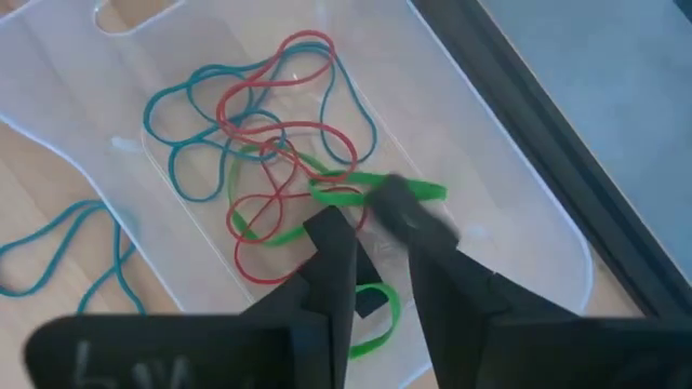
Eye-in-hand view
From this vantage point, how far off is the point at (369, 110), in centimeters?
The point at (369, 110) sits about 20.0cm away.
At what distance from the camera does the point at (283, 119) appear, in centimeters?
It's roughly 19.7cm from the lens.
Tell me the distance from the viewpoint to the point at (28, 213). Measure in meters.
The depth is 0.185m.
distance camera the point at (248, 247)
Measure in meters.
About 0.190m.
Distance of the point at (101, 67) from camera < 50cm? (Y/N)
Y
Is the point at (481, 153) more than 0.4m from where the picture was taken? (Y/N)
N
